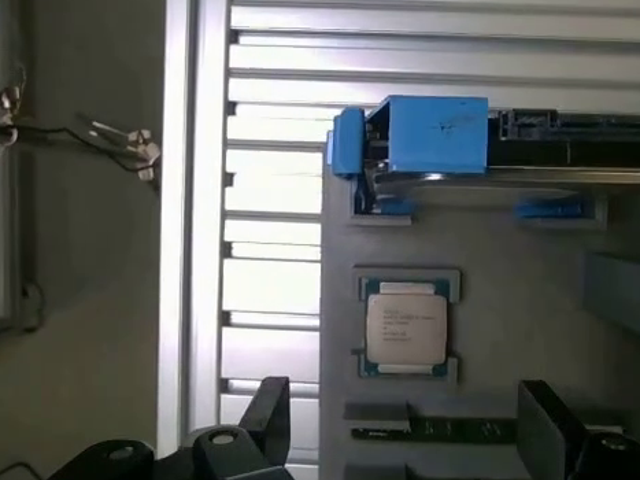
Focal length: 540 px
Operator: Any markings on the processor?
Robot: Yes, small lines of printed text are on its metal lid, too blurry to read.
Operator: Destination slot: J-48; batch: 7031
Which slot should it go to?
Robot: It should go to slot J-48.
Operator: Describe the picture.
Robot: A gripper hovers over a grey fixture holding a square processor, a thin green board and a part with blue plastic ends, beside a slatted metal surface.
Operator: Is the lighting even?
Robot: No, there is a bright glare on the slatted metal surface while the floor at the left is dim.
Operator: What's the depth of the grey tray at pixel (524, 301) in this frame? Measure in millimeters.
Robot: 289
